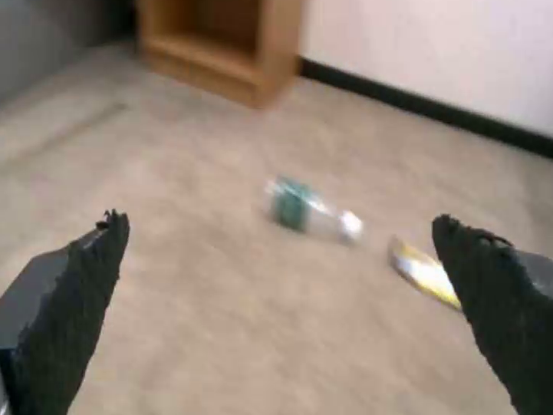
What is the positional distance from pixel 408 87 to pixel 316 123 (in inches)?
13.71

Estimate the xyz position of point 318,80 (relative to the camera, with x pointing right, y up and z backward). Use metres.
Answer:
(0.139, 0.320, -1.284)

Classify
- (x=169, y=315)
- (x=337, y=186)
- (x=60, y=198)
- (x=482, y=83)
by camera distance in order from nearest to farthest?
(x=169, y=315) < (x=60, y=198) < (x=337, y=186) < (x=482, y=83)

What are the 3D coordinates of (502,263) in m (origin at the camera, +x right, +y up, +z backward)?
(0.056, -0.011, -0.096)

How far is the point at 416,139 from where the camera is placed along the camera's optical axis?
1.068 metres

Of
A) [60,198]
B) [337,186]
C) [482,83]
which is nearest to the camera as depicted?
[60,198]

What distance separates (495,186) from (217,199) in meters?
0.689

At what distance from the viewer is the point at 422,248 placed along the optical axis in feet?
2.350

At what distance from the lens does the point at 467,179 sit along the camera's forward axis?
37.17 inches

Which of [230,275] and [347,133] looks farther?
[347,133]

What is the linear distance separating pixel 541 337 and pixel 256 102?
3.251 ft

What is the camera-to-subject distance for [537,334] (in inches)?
3.37

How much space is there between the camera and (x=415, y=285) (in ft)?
2.089

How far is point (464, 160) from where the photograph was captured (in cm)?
101.8

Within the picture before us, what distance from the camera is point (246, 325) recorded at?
0.517 meters

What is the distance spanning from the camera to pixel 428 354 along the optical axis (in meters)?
0.536

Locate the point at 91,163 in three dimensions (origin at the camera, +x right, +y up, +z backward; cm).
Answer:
(-37.4, 6.6, -73.1)

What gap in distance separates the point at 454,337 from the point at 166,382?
419 millimetres

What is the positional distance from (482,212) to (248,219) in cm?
52.5

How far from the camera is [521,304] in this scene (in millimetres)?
90

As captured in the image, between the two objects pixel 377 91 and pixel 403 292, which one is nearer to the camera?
pixel 403 292

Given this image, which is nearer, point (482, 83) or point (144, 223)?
point (144, 223)

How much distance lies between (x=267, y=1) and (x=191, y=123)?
0.293m
